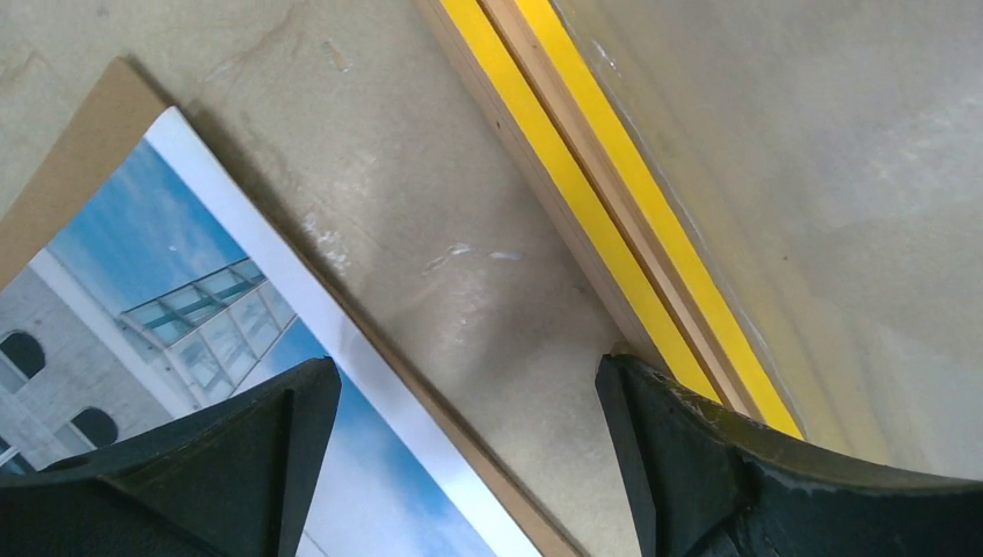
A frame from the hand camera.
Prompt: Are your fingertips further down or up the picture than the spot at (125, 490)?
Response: up

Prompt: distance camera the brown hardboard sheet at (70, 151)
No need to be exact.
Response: 0.16 m

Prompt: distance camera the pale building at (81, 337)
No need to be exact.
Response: 0.18 m

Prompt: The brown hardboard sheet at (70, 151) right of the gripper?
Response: nope

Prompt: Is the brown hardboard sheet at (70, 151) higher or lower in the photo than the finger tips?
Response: higher

